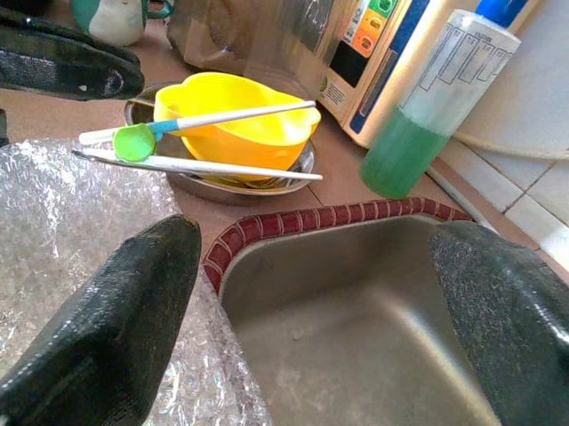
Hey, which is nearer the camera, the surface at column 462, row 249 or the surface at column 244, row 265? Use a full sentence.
When the surface at column 462, row 249 and the surface at column 244, row 265 are compared by distance to the camera, the closer is the surface at column 462, row 249.
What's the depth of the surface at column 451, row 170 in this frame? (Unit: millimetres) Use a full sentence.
The distance between the lens and the surface at column 451, row 170 is 485 mm.
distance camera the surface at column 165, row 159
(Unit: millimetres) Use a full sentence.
The z-distance from the camera to the surface at column 165, row 159 is 225 mm.
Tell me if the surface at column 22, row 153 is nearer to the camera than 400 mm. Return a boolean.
true
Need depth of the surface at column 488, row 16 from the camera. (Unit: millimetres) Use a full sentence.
The distance from the camera to the surface at column 488, row 16 comes out to 284 mm.
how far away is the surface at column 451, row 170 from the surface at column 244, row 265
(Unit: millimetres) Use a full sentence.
From the surface at column 244, row 265 to the surface at column 451, row 170 it is 346 mm.
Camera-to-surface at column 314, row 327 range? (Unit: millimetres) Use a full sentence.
The camera is separated from the surface at column 314, row 327 by 409 mm.
